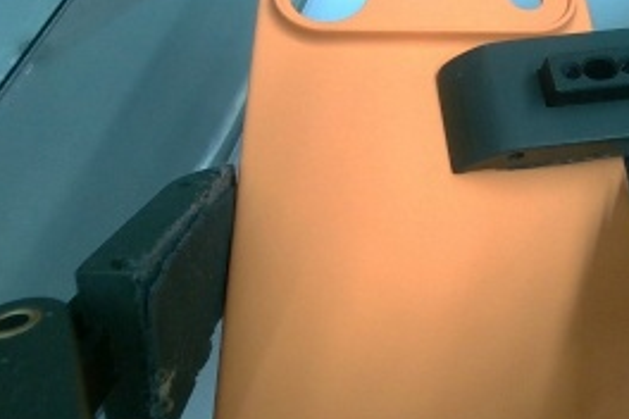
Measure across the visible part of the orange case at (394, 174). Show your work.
Actual size ≈ 6.6 cm
Opposite edges: (241, 174), (623, 174)
Size in pixels = 623 − 241 = 382 px
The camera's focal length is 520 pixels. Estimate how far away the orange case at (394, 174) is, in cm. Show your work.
Depth = focal length × actual size / size in pixels = 520 × 6.6 / 382 = 9.0 cm
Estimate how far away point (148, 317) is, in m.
0.062
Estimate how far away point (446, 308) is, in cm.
8.3
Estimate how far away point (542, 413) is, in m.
0.078
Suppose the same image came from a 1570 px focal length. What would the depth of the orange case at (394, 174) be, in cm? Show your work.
Depth = focal length × actual size / size in pixels = 1570 × 6.6 / 382 = 27.1 cm
